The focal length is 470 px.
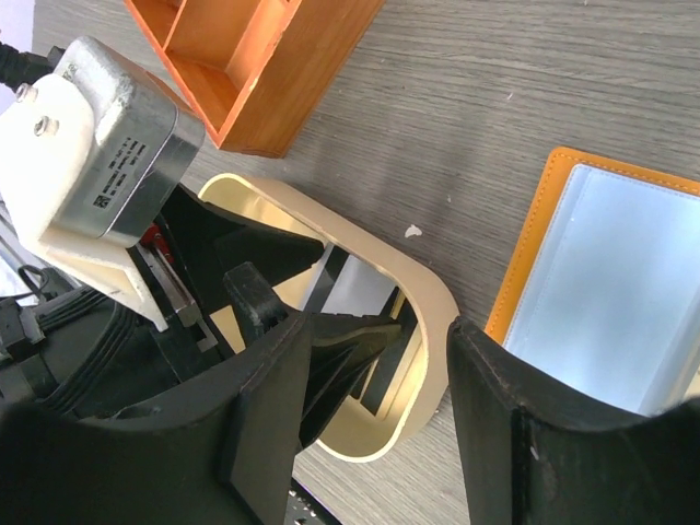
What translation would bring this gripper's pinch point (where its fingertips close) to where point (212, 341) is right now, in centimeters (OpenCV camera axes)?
(-5.9, 0.9, 3.0)

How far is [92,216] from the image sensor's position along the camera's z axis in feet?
0.42

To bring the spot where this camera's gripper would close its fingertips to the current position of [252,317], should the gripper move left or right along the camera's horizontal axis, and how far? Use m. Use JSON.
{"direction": "left", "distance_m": 0.037}

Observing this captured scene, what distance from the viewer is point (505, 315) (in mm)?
215

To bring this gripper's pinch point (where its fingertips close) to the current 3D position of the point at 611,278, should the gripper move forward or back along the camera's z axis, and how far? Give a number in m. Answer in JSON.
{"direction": "forward", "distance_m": 0.032}

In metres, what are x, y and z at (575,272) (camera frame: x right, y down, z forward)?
(0.094, 0.004, 0.190)

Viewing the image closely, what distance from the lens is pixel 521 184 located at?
0.697ft

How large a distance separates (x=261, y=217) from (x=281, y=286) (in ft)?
0.17

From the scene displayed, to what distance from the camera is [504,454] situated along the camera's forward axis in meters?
0.08

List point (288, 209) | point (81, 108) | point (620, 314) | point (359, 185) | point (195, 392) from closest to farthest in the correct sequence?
point (195, 392) < point (81, 108) < point (620, 314) < point (288, 209) < point (359, 185)

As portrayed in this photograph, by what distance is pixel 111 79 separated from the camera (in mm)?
115

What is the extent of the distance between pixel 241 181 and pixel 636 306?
0.684 feet

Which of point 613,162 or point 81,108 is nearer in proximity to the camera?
point 81,108

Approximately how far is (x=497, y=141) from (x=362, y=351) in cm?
11.8

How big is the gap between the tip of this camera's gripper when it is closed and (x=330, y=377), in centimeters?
7.1

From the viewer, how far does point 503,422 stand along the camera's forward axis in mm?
76

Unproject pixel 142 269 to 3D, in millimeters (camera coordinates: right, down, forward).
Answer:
(-66, 2, 156)

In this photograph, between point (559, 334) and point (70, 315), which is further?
point (559, 334)

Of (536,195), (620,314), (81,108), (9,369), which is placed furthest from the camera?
(536,195)

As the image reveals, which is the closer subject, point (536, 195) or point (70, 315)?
point (70, 315)

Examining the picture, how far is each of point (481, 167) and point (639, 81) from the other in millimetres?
73

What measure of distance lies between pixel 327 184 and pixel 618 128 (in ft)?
0.53

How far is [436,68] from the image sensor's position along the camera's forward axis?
0.781ft

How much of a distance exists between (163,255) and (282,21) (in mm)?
140

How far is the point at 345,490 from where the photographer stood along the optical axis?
29.4 centimetres

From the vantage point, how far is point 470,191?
0.23 meters

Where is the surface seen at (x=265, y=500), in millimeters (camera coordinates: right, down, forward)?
(-17, 47, 94)
